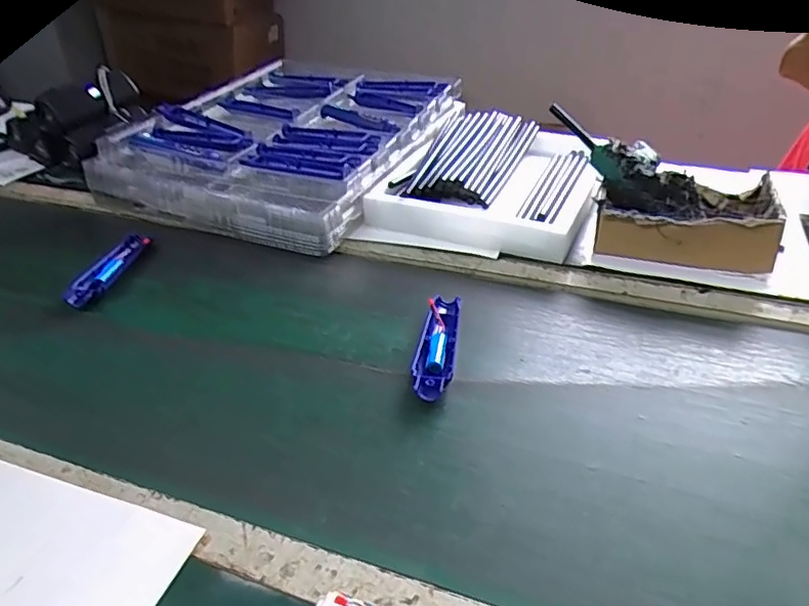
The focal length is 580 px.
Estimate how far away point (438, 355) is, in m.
0.588
